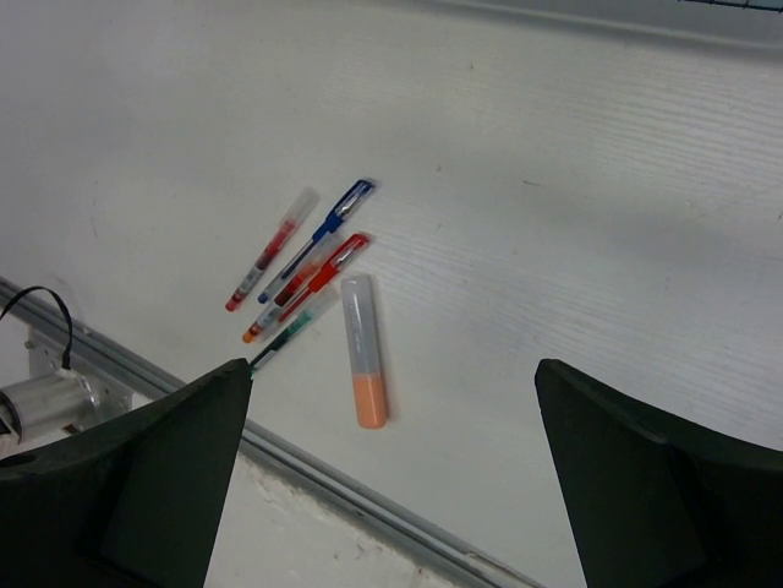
Operator: The gripper tips — how far from the green pen near (319, 305) (centimeters)? Round it.
Robot: I estimate 25 cm.
Operator: How far to go forward till I'm level with the marker near (306, 202) (centimeters)? Round it.
Robot: Looks like 22 cm.
Operator: Do we move right or left to line up with the orange-capped tube near (357, 288)?
Robot: Left, I think.
Operator: Is the gripper to the left of the marker near (306, 202) in the image? (Y/N)
Robot: N
